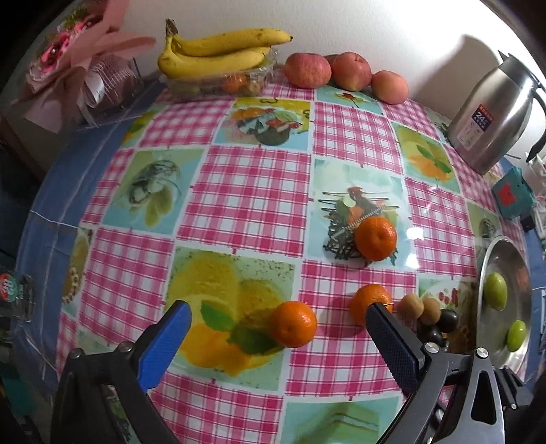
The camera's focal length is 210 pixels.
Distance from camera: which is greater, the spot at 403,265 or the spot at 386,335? It's the spot at 403,265.
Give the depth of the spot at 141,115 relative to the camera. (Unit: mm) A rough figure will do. Roughly 264 millimetres from the viewpoint.
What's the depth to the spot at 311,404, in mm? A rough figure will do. Roughly 139 millimetres.
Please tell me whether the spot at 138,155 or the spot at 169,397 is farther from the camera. The more distant is the spot at 138,155.
